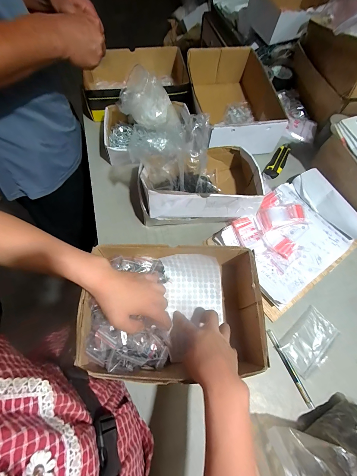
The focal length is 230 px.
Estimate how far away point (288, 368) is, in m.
0.424
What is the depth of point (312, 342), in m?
0.448
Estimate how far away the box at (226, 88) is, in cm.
67.9
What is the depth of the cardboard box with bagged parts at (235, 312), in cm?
41.8
